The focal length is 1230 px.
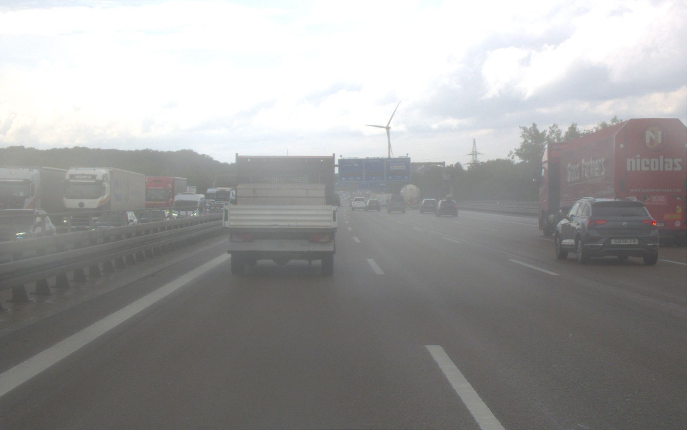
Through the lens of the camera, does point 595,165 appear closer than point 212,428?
No

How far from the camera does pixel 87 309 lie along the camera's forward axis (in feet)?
51.4

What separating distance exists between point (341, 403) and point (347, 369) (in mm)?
1811

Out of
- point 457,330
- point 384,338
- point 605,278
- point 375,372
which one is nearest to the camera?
point 375,372

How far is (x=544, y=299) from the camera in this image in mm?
17771

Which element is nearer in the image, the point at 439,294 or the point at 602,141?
the point at 439,294

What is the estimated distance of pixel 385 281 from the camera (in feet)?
69.3

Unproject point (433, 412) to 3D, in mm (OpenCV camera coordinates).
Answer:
(636, 1373, 8410)

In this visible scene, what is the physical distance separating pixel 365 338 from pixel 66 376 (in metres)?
3.66

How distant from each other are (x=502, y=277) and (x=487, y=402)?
13.6m

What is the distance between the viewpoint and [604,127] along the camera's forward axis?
3765cm

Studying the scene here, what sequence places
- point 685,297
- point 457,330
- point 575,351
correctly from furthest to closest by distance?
point 685,297 > point 457,330 > point 575,351

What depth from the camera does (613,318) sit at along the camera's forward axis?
1514cm

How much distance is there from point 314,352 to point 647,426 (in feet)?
13.8

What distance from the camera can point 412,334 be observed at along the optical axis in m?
13.4

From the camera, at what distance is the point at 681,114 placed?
37.4 m

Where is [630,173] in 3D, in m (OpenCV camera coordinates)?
(8.83, -1.14, 37.38)

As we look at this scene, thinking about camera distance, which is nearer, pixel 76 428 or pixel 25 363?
pixel 76 428

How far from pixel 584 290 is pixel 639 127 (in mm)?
19297

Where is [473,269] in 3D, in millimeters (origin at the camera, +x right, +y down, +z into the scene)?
(2674, 1180, 24796)

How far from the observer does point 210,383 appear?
9726 mm

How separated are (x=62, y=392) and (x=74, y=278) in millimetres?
10029

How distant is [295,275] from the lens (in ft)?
68.6
